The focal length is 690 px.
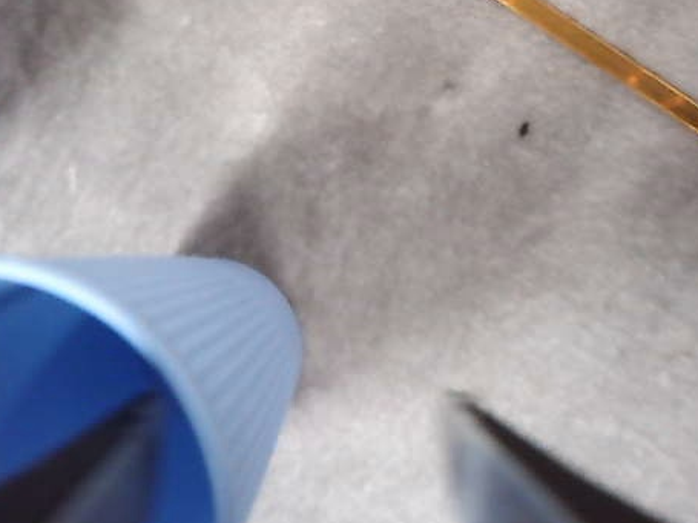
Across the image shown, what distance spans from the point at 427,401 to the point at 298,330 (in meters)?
0.045

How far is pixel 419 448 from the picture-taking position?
212mm

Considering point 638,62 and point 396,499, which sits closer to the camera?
point 638,62

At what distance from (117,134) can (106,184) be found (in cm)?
1.6

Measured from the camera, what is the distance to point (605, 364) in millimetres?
201

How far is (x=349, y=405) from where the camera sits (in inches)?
8.43

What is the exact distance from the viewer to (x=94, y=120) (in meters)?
0.215

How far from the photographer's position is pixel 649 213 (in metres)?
0.194

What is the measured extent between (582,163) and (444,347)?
0.213 feet

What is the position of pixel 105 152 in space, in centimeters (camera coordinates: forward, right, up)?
(21.6, -7.7, 3.4)

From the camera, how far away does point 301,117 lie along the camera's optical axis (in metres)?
0.205

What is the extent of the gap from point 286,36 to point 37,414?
12.4cm

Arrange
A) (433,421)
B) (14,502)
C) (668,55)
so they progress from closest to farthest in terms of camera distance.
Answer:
(14,502) → (668,55) → (433,421)

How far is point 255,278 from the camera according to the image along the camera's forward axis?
200mm

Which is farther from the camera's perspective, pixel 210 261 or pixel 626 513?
pixel 210 261

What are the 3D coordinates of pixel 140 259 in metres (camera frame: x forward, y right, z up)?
(0.153, -0.047, 0.000)

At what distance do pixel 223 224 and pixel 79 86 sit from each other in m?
0.063

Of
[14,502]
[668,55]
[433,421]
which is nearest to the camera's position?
[14,502]

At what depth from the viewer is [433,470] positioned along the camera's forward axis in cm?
21.3

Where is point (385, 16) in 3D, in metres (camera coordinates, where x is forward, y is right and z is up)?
(0.198, 0.010, 0.069)

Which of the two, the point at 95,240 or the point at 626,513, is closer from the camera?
the point at 626,513

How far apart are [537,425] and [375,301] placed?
2.35 inches

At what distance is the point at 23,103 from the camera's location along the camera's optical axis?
0.218 m
